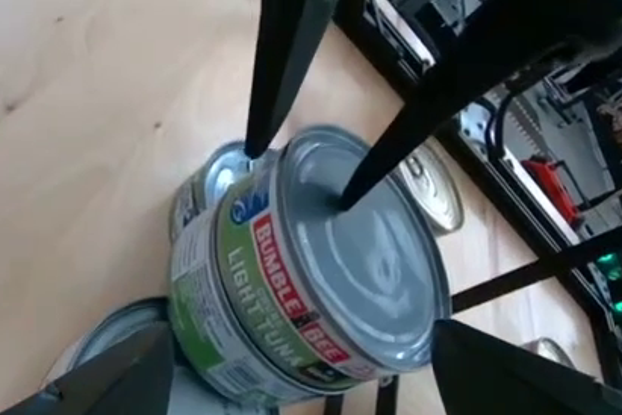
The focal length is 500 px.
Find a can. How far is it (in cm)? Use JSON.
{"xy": [333, 276], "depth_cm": 14.1}
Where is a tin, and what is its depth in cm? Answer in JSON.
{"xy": [229, 165], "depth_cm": 23.5}
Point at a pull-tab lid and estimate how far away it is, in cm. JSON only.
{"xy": [363, 249], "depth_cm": 15.6}
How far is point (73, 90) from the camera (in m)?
0.233
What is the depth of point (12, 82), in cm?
21.3
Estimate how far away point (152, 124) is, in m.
0.258
